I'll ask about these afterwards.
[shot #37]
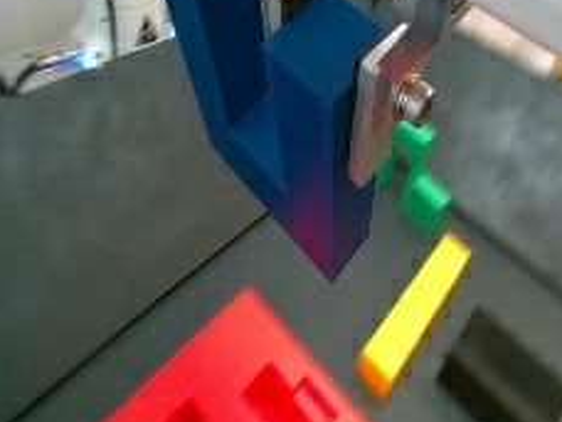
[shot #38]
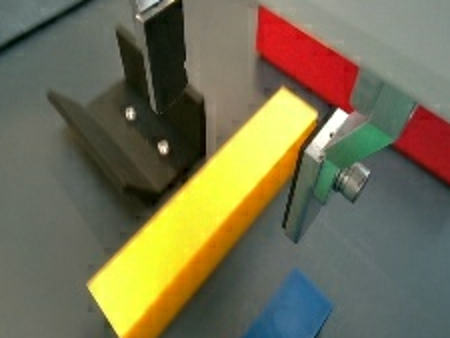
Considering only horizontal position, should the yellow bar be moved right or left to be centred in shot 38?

right

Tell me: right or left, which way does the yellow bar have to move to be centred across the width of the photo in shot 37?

left

